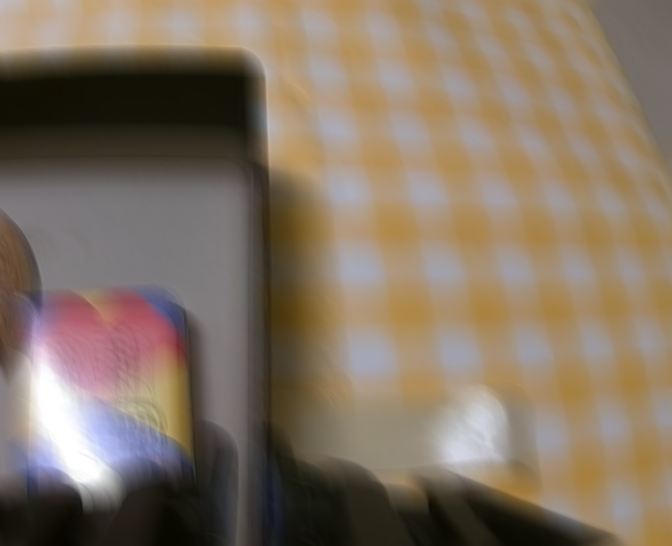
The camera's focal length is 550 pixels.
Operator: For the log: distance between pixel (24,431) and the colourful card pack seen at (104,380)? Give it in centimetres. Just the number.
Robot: 3.5
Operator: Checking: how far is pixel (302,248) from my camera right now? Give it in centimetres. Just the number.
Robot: 24.2
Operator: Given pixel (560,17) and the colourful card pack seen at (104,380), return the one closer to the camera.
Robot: colourful card pack seen at (104,380)
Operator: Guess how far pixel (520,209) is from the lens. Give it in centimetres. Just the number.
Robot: 27.6
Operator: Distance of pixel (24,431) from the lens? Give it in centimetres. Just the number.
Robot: 16.5
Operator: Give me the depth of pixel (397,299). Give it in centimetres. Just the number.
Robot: 23.9
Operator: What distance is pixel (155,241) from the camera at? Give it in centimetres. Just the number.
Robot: 22.7
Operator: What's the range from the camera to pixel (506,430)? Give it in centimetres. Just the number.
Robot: 22.1
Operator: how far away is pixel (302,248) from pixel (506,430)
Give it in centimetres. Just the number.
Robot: 11.9
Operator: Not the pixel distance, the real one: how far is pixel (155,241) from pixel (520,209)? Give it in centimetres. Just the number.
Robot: 18.2
